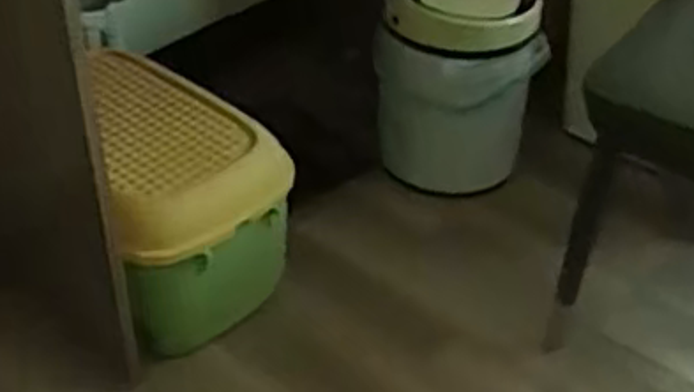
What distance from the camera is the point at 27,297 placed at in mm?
1378

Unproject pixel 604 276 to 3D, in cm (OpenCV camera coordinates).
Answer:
(37.7, 11.7, 148.1)

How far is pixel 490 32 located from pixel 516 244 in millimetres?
311

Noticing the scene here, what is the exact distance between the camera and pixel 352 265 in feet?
5.00

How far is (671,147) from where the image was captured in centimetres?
107.8

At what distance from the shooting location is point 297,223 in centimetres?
156.1

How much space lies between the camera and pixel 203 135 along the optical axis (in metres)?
1.30

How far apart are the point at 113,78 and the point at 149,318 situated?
12.71 inches

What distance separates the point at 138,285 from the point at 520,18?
0.61 meters

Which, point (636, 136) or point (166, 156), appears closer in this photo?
point (636, 136)

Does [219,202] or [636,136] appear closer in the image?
[636,136]

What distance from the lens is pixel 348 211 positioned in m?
1.59

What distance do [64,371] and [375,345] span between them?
0.42m

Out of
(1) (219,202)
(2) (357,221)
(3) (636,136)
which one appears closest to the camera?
(3) (636,136)

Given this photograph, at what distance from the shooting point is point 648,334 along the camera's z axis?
1421 millimetres

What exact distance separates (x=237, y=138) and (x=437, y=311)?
0.39 m

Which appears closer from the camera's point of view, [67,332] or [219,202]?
[219,202]

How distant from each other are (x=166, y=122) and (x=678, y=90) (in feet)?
2.07

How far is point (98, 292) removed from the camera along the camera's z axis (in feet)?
4.41

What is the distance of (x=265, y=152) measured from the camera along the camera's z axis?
4.249 feet

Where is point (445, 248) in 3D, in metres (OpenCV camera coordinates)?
(0.147, 0.077, 1.505)

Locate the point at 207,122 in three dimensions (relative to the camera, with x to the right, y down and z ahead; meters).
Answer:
(-0.176, -0.093, 1.299)

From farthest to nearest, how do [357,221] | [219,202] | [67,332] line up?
[357,221] → [67,332] → [219,202]
